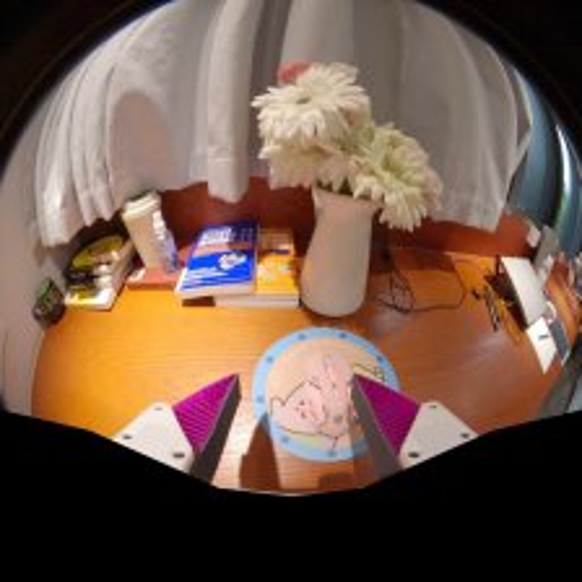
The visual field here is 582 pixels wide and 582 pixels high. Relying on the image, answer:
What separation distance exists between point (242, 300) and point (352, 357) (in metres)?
0.206

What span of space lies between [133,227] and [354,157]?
0.403 metres

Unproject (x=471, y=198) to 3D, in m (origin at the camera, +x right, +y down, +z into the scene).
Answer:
(0.366, -0.186, 0.319)

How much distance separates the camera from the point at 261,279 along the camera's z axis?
404 mm

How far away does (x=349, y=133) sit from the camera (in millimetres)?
180

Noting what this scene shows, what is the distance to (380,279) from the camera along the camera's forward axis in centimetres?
47.5

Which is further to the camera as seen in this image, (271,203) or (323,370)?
(271,203)

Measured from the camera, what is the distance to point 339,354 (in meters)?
0.338

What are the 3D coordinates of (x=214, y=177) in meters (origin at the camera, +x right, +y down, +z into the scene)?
(-0.116, -0.169, 0.298)

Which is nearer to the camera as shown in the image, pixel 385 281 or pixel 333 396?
pixel 333 396

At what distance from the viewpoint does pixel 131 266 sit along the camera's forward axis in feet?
1.466

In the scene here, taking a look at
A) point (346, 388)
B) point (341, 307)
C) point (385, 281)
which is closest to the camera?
point (346, 388)

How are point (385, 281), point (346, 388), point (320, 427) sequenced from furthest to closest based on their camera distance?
point (385, 281)
point (346, 388)
point (320, 427)

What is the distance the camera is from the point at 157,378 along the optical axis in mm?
293

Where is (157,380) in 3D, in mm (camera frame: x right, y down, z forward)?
(-211, 142, 290)

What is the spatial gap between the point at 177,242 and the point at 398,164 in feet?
1.635

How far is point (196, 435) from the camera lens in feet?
0.265

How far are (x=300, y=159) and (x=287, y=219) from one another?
0.297 meters

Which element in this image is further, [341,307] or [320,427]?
[341,307]

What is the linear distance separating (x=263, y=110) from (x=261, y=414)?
36.2cm

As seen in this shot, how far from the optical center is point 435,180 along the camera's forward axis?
19.8 centimetres

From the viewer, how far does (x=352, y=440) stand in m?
0.247

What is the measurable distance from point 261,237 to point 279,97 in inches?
13.44
